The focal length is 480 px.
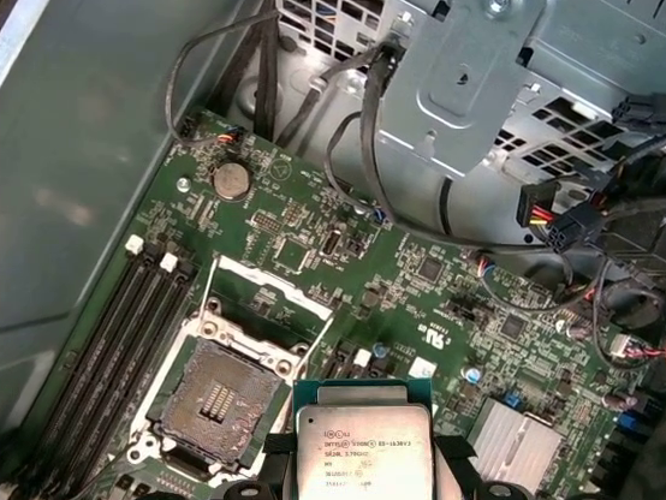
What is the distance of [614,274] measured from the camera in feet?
0.875

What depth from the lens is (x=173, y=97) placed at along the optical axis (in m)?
0.245

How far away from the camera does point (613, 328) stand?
27.8 cm

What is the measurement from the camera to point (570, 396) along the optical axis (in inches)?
10.87

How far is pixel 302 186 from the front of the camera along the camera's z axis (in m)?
0.270

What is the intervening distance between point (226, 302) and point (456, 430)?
0.494ft

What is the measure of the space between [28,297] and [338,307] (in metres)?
0.152

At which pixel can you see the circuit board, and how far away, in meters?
[295, 213], 0.270 meters

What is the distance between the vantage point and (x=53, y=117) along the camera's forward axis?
0.527 ft

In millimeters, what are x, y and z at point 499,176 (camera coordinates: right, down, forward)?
(102, -45, 291)

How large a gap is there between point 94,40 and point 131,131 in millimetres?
62

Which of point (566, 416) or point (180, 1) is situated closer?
point (180, 1)

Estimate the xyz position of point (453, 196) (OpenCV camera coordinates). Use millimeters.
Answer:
(73, -32, 288)

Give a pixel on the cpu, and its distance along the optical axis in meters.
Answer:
(363, 466), 0.142 meters

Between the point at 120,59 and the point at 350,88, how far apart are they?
14.1 cm

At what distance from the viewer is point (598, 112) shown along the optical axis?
0.200 m

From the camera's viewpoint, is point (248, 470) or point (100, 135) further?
point (248, 470)

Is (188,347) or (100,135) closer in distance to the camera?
(100,135)

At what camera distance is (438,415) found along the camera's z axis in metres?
0.272
